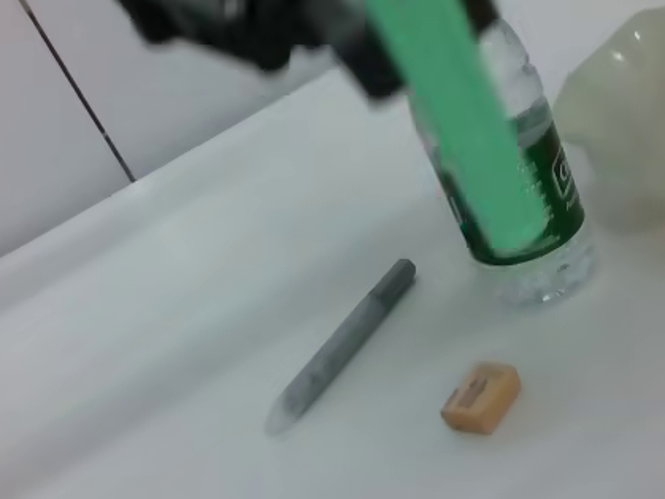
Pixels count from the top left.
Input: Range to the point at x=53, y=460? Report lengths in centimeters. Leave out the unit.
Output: 53.7
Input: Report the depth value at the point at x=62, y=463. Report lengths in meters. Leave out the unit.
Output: 0.531
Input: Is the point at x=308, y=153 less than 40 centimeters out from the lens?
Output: No
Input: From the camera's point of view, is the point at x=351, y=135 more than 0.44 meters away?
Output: Yes
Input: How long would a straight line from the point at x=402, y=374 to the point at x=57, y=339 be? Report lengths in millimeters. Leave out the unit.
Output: 303
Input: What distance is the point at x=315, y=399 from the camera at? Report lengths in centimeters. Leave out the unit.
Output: 47.8
